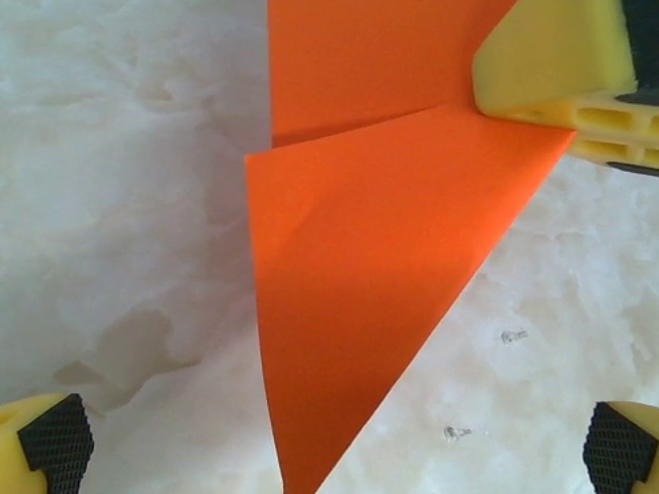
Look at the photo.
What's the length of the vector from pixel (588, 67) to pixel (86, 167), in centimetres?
17.6 cm.
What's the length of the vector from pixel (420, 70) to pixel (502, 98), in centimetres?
2.6 cm.
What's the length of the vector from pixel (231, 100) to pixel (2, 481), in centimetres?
18.6 cm.
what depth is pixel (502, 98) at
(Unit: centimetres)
11.2 cm.
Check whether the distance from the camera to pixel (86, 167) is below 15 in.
Yes.
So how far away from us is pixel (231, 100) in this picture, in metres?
0.232 m.
